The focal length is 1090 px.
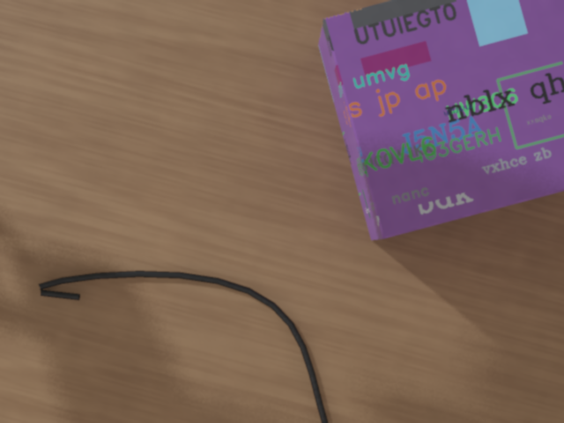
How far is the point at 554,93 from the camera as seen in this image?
467 millimetres

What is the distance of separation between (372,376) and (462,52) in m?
0.161

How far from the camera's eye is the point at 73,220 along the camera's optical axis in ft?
1.730

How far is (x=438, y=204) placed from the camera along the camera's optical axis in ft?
1.528

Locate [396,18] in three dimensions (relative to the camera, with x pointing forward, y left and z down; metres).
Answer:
(0.468, -0.049, -0.082)

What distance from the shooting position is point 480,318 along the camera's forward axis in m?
0.526

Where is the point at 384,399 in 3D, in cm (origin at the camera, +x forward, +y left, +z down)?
(52.4, -4.9, 9.0)

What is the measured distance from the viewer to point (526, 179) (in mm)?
466

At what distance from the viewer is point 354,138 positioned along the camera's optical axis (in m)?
0.472

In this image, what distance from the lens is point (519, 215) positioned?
1.731 ft

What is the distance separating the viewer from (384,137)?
0.467 meters

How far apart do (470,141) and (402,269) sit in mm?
86

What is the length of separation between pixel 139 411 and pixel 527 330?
190 mm

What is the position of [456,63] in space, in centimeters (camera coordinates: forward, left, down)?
(46.8, -7.4, -6.3)

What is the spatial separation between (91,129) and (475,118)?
185mm

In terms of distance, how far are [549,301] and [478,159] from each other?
99mm

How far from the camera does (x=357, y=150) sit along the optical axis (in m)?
0.474

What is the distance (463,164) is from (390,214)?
3.8 cm
